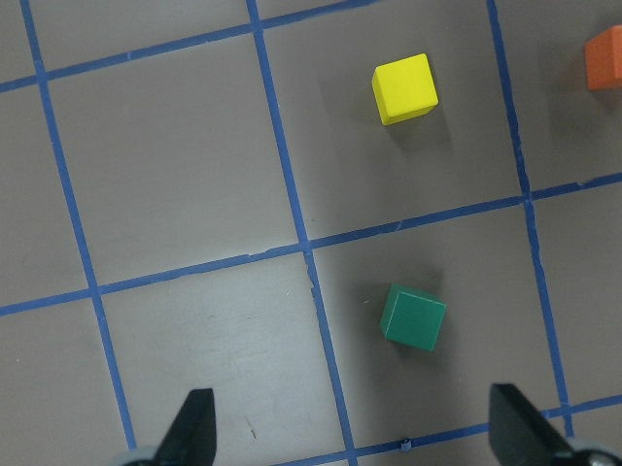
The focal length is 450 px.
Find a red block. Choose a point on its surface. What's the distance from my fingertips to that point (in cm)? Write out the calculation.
Where the fingertips would meet: pixel (348, 396), depth: about 16.0 cm
Red block: pixel (604, 50), depth: about 43.8 cm
Ahead = object depth - fingertip depth = 43.8 - 16.0 = 27.8 cm
Right of the fingertips: about 27.1 cm
Down from the fingertips: about -23.7 cm
Distance = sqrt(ahead^2 + right^2 + down^2) = sqrt(27.8^2 + 27.1^2 + (-23.7)^2) = 45.5 cm
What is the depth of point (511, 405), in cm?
12.9
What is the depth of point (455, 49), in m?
0.474
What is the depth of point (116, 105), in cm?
48.7
